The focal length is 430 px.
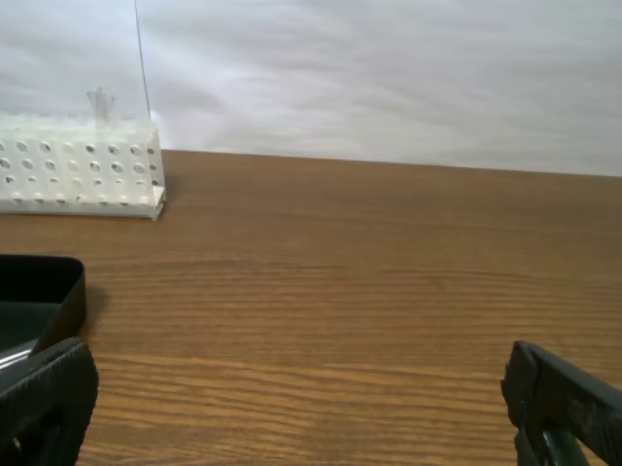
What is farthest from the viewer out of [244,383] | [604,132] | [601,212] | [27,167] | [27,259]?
[604,132]

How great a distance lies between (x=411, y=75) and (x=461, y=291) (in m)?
0.319

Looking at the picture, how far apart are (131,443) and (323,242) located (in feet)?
0.851

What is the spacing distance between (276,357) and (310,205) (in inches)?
9.34

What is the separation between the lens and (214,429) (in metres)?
0.261

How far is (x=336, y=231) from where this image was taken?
0.466 meters

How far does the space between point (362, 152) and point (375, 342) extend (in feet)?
1.190

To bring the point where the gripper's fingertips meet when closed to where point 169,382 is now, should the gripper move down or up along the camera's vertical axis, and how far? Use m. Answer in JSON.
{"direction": "down", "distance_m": 0.071}

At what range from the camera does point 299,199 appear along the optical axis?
0.520 meters

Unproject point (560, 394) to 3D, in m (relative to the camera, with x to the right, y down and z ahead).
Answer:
(0.046, 0.030, 0.079)

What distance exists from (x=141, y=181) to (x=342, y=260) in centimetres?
22.5

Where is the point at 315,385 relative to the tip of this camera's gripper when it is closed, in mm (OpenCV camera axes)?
(6, 75, 196)

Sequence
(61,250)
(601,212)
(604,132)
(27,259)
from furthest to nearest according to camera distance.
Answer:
(604,132) → (601,212) → (61,250) → (27,259)

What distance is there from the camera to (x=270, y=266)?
0.405 m

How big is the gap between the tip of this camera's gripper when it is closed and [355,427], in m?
0.197

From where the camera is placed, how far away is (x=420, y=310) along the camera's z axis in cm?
37.1

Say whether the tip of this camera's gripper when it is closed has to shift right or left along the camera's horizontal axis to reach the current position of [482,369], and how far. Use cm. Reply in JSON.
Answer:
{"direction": "right", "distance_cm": 13.1}

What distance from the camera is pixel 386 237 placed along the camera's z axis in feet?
1.520

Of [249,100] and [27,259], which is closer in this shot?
[27,259]

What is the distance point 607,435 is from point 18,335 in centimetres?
36.1

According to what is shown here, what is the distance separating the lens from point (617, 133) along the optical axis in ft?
2.035

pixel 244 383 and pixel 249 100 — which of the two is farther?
pixel 249 100

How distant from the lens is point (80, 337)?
1.029 ft

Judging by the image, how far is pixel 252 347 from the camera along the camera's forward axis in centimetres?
31.8

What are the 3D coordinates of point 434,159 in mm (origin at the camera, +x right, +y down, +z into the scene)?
(185, -109, 640)

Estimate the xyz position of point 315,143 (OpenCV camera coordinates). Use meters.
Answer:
(0.006, -0.132, 0.623)

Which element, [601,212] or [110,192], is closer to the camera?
[110,192]
